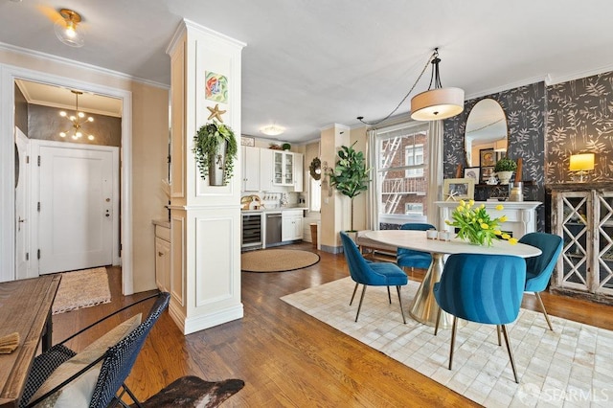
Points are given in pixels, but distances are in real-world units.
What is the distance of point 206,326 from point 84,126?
4061mm

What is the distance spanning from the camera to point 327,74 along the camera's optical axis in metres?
3.21

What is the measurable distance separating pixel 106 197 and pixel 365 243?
4597 millimetres

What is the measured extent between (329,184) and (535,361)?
4.11 m

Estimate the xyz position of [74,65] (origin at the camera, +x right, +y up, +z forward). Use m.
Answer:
(-2.51, 1.50, 2.84)

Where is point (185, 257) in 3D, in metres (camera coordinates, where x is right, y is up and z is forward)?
(-1.06, -0.47, 2.30)

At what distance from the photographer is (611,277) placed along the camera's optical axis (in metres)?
2.84

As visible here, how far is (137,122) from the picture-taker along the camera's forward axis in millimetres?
3184

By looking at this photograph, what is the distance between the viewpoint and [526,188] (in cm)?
348

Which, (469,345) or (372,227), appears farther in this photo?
(372,227)

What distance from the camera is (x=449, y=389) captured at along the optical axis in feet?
5.34

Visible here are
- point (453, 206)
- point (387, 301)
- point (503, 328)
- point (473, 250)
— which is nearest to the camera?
point (503, 328)

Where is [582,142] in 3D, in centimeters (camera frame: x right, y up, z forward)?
(336, 75, 319)

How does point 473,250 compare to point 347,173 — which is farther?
point 347,173

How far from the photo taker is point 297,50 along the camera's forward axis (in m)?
2.68

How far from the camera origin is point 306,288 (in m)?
3.41

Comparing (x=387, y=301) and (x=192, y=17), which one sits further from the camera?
(x=387, y=301)

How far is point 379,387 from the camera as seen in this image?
5.42ft

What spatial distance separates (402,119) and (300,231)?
11.8 ft

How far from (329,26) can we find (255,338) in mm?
2765

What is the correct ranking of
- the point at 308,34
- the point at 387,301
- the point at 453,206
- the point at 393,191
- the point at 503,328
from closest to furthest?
the point at 503,328 → the point at 308,34 → the point at 387,301 → the point at 453,206 → the point at 393,191

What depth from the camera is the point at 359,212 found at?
18.3 feet

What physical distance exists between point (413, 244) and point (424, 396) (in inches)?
41.1
